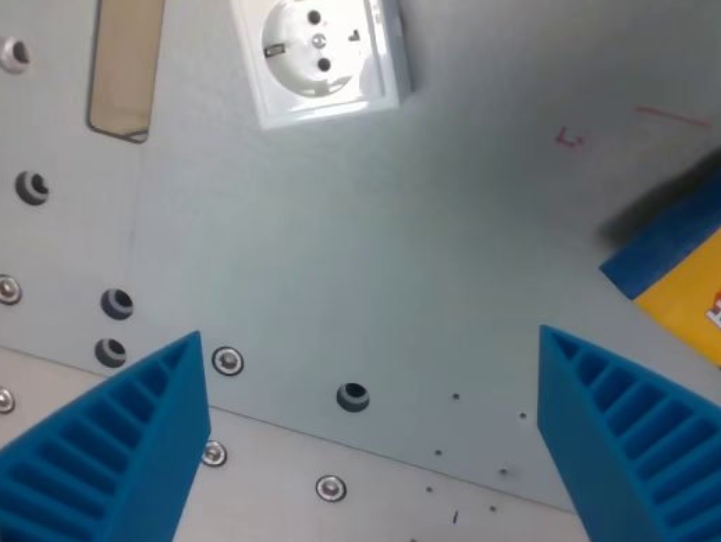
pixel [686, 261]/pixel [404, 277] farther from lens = pixel [404, 277]
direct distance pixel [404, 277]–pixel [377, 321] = 3.4 centimetres
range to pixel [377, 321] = 51.5 centimetres
